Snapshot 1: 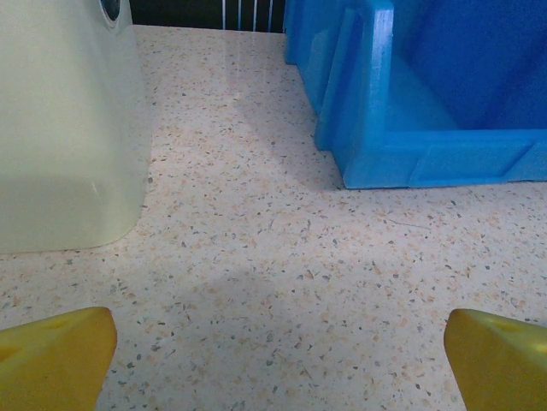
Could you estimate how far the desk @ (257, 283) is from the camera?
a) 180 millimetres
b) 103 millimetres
a
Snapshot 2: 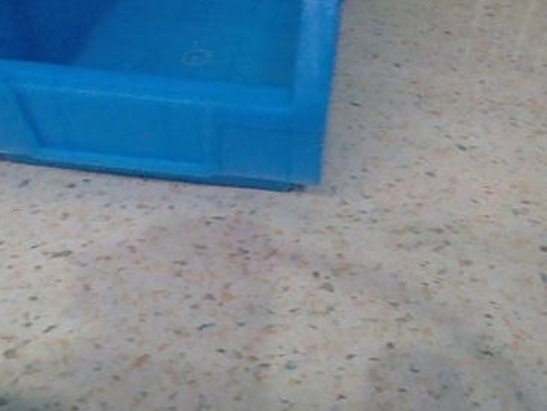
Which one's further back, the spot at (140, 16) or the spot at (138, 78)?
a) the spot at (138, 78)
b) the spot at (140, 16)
b
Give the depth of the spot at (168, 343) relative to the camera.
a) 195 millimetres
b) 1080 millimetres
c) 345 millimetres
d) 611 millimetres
a
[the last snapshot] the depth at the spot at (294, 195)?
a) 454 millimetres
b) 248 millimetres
b
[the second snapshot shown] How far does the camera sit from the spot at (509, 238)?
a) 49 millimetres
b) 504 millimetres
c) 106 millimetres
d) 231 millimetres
d
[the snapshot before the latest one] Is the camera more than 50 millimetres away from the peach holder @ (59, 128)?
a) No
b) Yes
b
